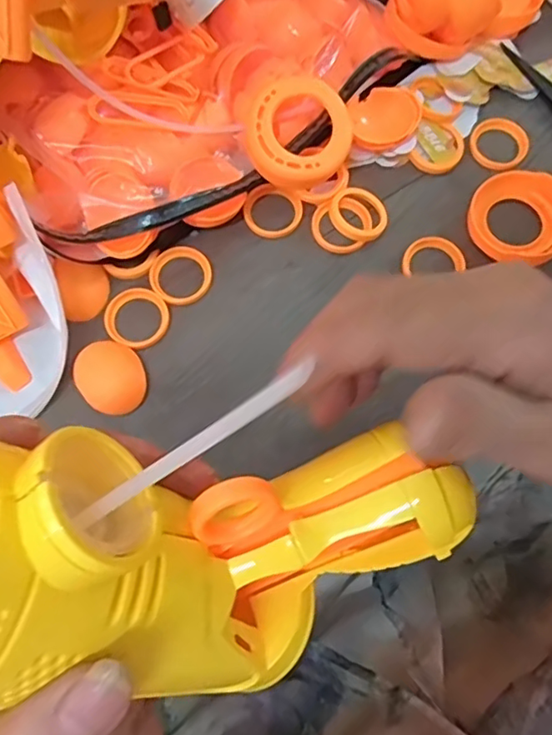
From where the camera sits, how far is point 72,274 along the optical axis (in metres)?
0.32

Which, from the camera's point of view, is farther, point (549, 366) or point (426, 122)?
point (426, 122)

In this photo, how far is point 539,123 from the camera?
37.0 centimetres

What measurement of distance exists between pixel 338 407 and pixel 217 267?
16.2cm

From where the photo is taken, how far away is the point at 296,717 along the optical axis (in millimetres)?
320

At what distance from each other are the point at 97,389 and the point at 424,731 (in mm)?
219

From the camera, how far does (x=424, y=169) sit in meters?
0.35

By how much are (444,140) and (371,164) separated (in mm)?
47

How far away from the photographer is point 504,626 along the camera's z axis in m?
0.28

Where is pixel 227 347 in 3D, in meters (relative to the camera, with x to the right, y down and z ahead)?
(-0.027, -0.011, 0.319)

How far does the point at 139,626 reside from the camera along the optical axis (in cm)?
13.5

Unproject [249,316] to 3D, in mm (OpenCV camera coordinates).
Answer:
(-15, -29, 324)

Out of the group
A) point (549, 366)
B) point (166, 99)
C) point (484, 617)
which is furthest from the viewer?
point (166, 99)

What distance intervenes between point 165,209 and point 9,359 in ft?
0.38

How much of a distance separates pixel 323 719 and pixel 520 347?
0.787ft

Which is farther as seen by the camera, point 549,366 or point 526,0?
point 526,0

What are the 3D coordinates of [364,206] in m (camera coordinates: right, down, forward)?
(0.053, -0.097, 0.342)

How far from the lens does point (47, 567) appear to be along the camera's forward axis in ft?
0.39

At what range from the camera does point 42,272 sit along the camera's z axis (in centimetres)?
30.0

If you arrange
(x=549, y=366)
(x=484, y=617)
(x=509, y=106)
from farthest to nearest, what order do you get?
(x=509, y=106) → (x=484, y=617) → (x=549, y=366)

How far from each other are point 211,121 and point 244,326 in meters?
0.12

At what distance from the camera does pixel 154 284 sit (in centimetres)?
32.7

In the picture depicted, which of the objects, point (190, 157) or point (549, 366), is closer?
point (549, 366)
